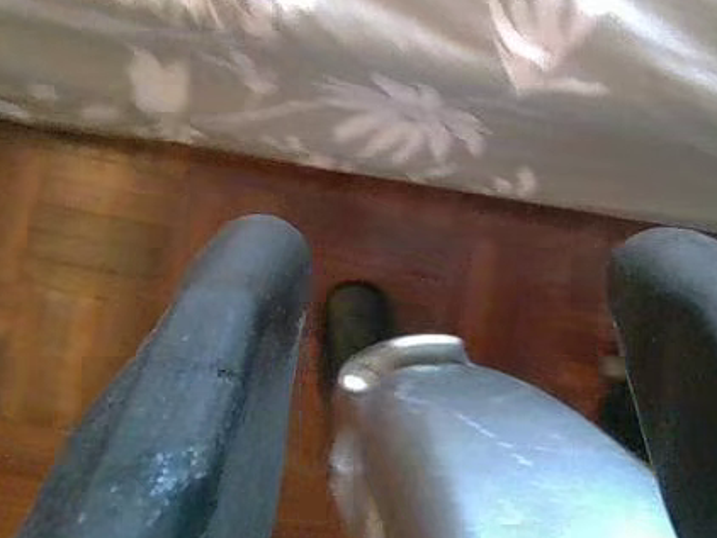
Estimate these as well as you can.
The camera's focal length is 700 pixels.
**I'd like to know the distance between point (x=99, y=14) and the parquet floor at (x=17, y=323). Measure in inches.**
18.4 in.

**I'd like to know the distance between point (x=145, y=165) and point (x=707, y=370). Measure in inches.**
24.2 in.

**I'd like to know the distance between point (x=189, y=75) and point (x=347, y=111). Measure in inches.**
2.8 in.

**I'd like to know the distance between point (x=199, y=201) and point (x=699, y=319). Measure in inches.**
23.5 in.

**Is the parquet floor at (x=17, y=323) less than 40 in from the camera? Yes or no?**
Yes.

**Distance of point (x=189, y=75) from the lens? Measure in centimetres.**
29.4 cm.

